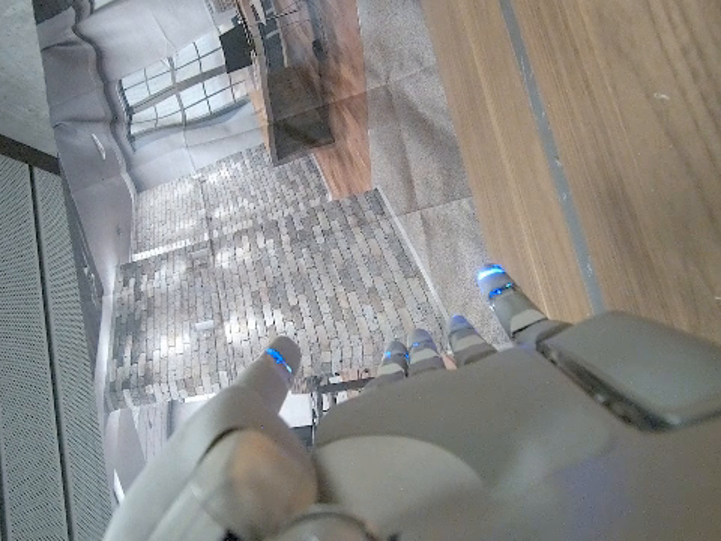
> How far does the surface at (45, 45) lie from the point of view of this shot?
75.5 cm
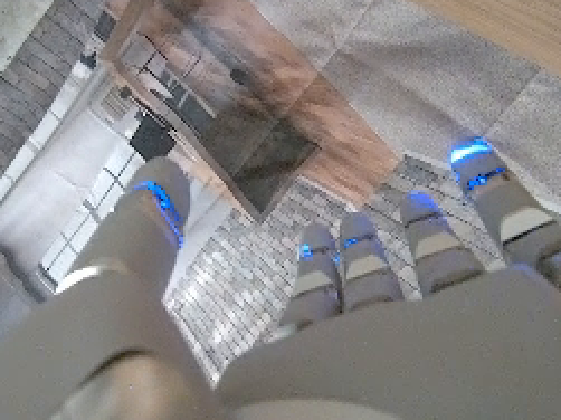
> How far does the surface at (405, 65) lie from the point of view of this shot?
60.9 cm
